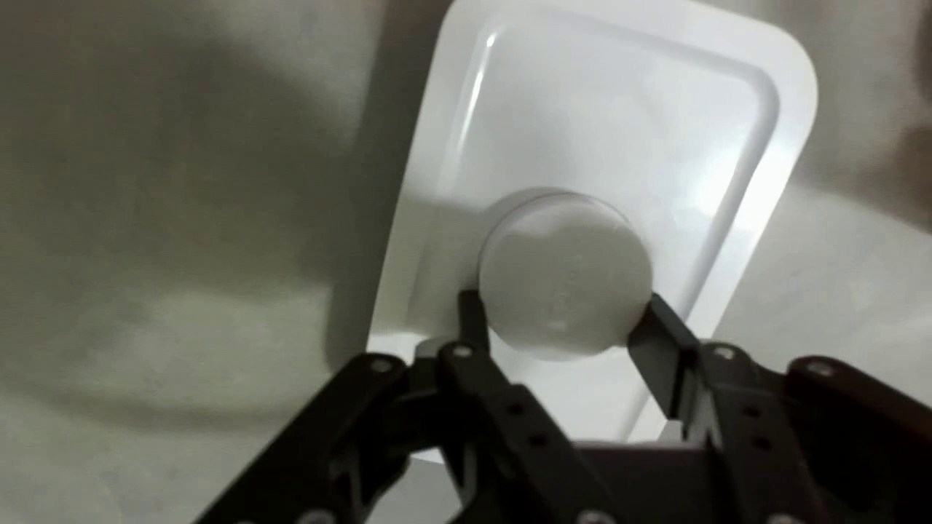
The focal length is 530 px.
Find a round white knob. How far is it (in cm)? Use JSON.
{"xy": [569, 268], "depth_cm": 16.1}
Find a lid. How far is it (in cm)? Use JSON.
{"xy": [618, 124], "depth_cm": 16.3}
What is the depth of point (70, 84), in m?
0.16
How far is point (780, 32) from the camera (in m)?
0.16
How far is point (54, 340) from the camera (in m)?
0.19
